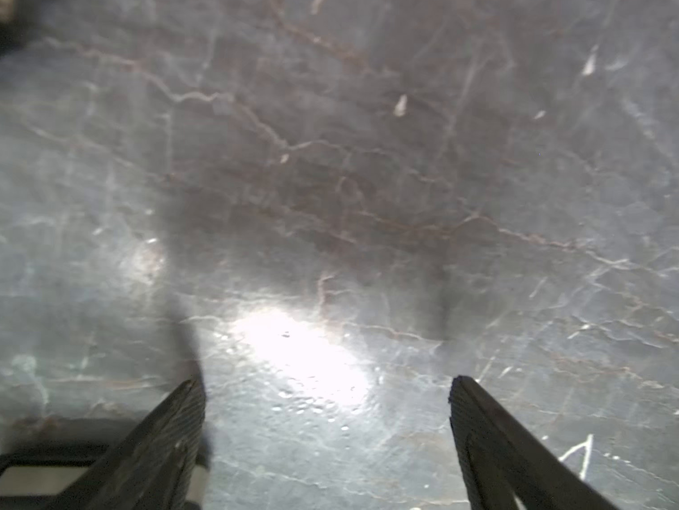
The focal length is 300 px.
Seen from the wrist camera, the loose car key at x=37, y=475 is offset from the fingertips by 9 cm to the left.
